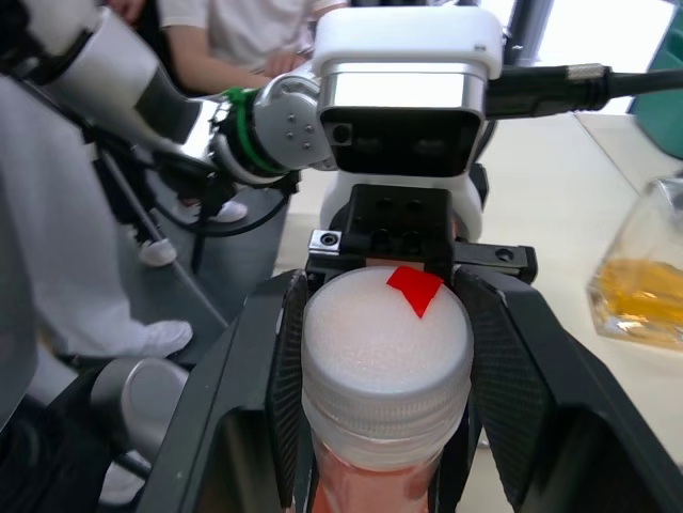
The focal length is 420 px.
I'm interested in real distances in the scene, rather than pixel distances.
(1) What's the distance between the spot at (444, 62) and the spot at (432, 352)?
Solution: approx. 6.2 cm
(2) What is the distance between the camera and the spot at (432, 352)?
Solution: approx. 8.3 cm
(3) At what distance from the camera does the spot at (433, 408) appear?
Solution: approx. 8.1 cm
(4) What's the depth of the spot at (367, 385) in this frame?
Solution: approx. 7.9 cm
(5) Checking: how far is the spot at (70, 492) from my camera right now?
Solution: approx. 32.3 cm
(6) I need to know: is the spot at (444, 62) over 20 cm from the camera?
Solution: no
